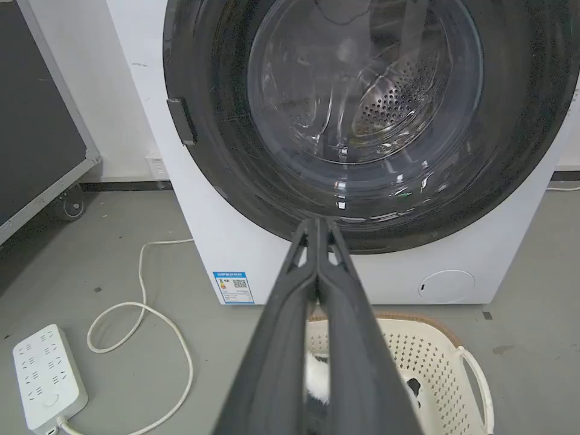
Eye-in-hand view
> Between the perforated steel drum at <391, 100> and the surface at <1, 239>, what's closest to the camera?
the perforated steel drum at <391, 100>
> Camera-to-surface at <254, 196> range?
45.9 cm
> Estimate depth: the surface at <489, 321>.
60.3 cm
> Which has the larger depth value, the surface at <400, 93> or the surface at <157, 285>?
the surface at <157, 285>
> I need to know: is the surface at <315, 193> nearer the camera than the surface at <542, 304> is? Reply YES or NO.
YES
